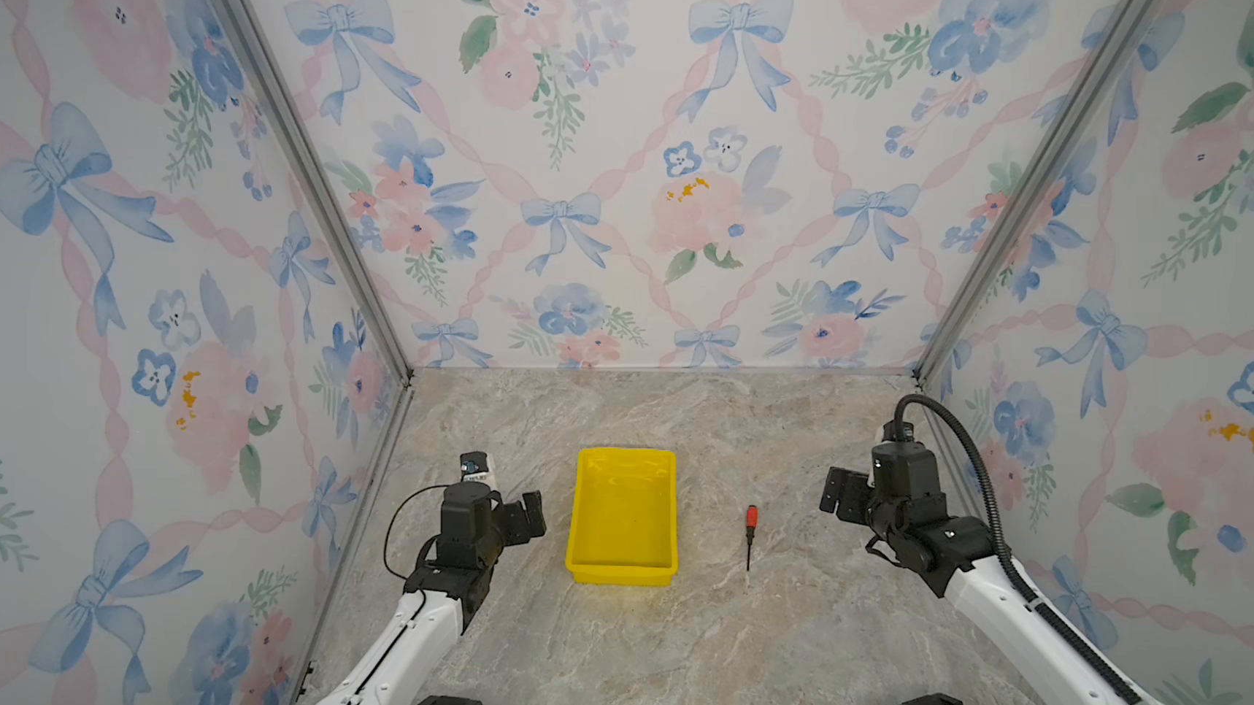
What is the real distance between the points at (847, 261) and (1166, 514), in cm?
61.9
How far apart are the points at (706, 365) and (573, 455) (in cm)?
38.1
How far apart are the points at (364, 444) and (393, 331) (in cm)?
25.1
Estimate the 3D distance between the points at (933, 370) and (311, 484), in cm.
126.9
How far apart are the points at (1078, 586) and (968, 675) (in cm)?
21.7
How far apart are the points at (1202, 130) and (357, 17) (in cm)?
109.3
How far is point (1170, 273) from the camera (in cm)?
69.2
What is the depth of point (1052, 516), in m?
0.888
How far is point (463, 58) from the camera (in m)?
0.792
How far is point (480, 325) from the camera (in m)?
1.169
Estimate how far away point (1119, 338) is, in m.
0.764
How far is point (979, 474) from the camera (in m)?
0.534
